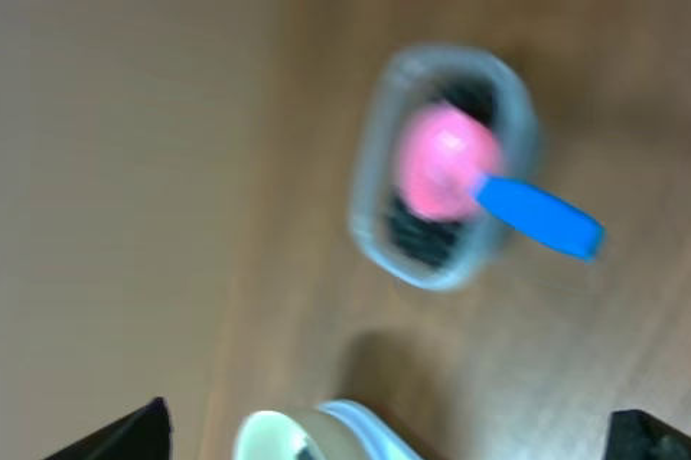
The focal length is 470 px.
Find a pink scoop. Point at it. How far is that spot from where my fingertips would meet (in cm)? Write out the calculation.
Where the fingertips would meet: pixel (393, 430), depth ≈ 9.5 cm
Pink scoop: pixel (449, 146), depth ≈ 32.2 cm
Forward = object depth − fingertip depth = 32.2 − 9.5 = 22.7 cm
Right of the fingertips ≈ 3.8 cm
Down from the fingertips ≈ -11.2 cm
Distance = √(forward² + right² + down²) = √(22.7² + 3.8² + (-11.2)²) = 25.6 cm
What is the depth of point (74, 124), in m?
0.472
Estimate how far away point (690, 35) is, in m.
0.279
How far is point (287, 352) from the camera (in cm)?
58.0
